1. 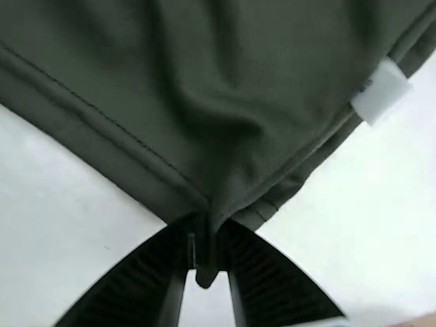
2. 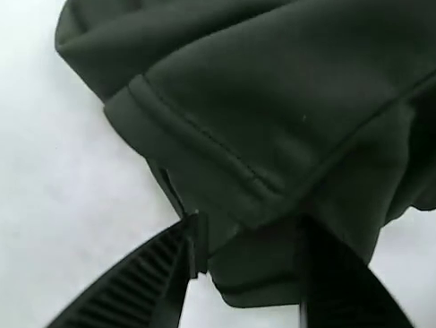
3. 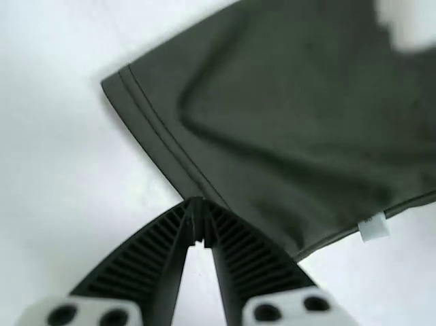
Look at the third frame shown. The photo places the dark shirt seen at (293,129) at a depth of 185 millimetres.
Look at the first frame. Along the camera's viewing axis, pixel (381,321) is 170 millimetres out.
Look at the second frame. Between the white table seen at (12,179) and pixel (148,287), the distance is 153 millimetres.
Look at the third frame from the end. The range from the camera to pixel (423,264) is 158 millimetres.
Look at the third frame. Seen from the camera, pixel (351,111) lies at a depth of 179 millimetres.
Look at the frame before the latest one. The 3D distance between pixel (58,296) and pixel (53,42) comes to 137 millimetres.
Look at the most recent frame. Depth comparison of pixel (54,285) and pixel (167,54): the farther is pixel (54,285).
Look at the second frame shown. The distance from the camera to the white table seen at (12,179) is 219 millimetres.
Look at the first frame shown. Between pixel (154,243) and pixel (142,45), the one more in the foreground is pixel (154,243).
